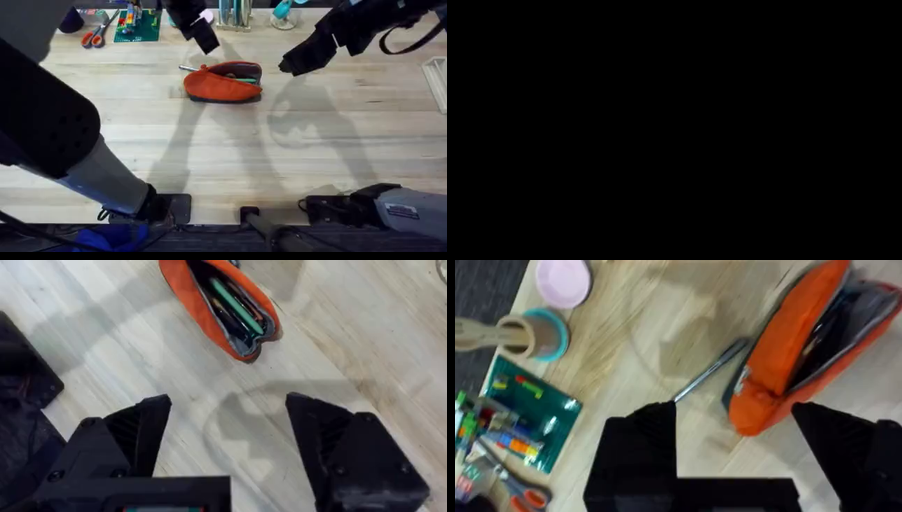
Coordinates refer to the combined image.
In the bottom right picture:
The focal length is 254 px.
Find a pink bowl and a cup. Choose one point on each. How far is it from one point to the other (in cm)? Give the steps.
Pink bowl: pixel (563, 277), depth ≈ 35.8 cm
Cup: pixel (532, 333), depth ≈ 32.4 cm
Gap across the image ≈ 9.0 cm
Depth gap = 35.8 - 32.4 = 3.4 cm
Total distance = sqrt(gap across the image^2 + depth gap^2) = sqrt(9.0^2 + 3.4^2) = 9.6 cm
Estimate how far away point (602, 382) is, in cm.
40.2
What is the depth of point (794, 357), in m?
0.26
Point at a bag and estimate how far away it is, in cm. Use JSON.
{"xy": [790, 351], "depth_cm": 25.8}
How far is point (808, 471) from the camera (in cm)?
39.1
